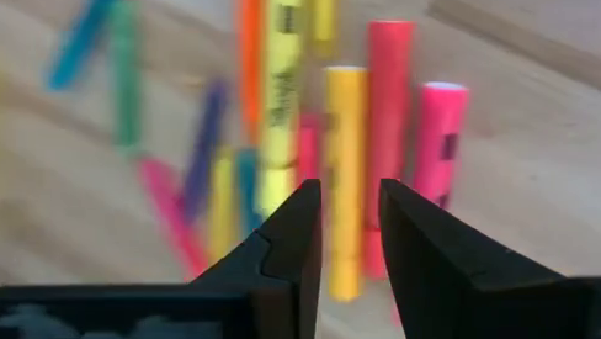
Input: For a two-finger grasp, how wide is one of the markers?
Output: 1.6 cm.
